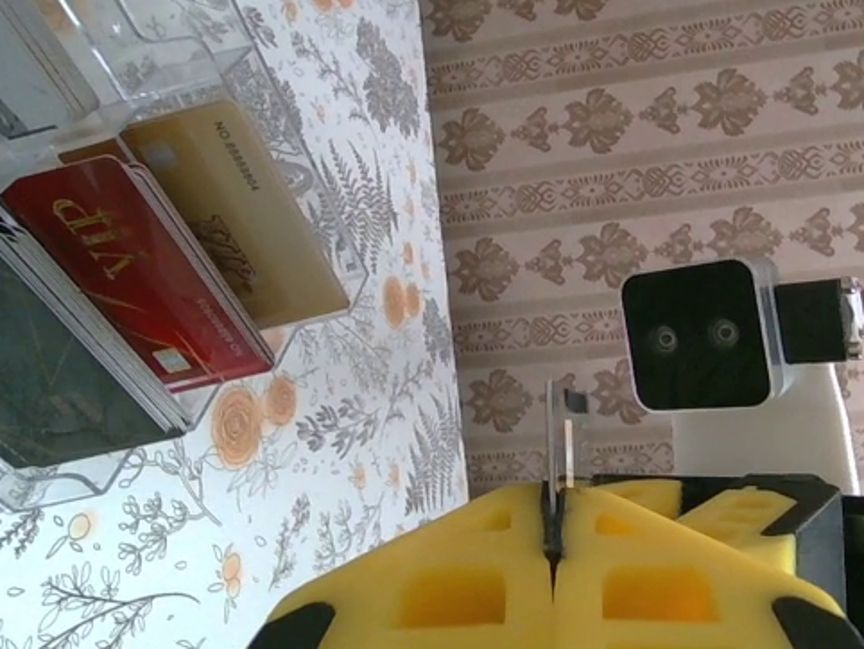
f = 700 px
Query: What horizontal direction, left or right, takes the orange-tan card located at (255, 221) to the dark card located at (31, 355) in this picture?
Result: Left.
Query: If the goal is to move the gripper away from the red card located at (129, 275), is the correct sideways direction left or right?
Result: Right.
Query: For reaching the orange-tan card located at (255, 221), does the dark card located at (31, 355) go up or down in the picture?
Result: Up.
